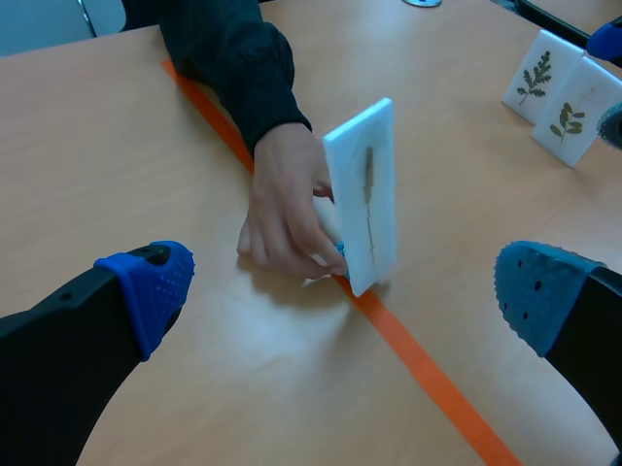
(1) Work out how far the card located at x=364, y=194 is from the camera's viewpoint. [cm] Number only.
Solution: 23.7
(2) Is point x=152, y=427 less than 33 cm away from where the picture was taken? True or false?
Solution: True.
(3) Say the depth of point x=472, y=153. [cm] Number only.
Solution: 40.8
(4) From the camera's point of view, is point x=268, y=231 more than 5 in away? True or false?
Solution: True.
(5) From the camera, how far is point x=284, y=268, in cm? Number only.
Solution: 29.3
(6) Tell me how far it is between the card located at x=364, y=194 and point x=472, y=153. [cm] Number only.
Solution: 22.9
